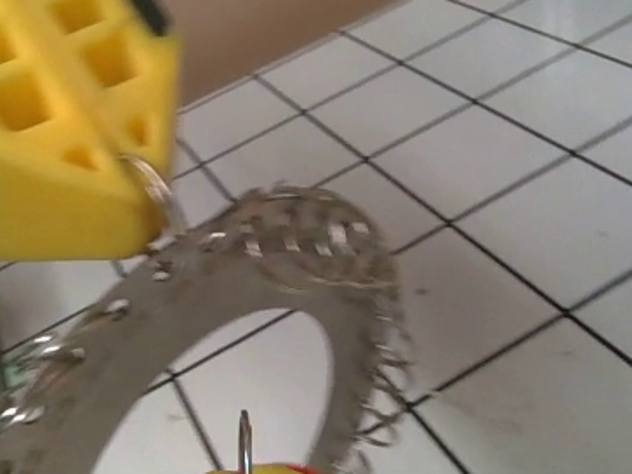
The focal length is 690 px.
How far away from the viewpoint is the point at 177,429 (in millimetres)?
375

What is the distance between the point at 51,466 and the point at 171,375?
28.8cm

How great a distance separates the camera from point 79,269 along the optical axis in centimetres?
50.3

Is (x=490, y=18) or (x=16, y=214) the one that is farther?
(x=490, y=18)

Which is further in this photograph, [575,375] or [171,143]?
[575,375]

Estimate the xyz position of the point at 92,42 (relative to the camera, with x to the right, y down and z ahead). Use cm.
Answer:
(-4.1, -3.6, 12.2)

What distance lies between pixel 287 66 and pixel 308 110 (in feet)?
0.300

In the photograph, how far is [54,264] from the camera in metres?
0.515

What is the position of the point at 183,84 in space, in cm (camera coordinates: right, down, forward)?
(-14.0, -16.0, 71.3)

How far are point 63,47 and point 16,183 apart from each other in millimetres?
27

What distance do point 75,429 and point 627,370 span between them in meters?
0.299

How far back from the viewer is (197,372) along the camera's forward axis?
1.322 feet

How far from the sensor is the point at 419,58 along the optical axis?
62.3 cm

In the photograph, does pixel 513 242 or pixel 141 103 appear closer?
pixel 141 103

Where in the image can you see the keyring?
(214,292)

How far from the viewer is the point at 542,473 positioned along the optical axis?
0.318m

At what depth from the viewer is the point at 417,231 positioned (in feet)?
1.493

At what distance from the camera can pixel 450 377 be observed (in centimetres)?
36.6
